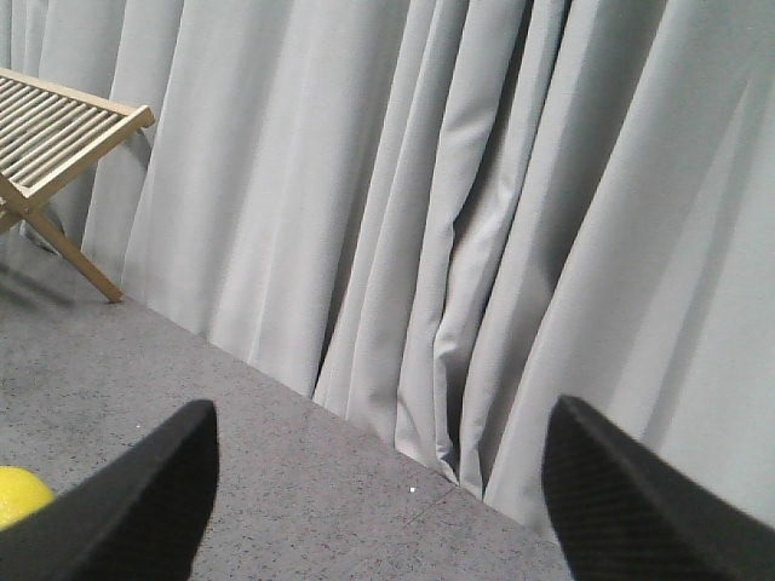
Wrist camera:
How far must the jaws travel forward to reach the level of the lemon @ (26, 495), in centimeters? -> 16.8
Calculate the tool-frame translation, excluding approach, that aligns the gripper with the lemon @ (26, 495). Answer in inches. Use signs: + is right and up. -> -7.8, -6.1
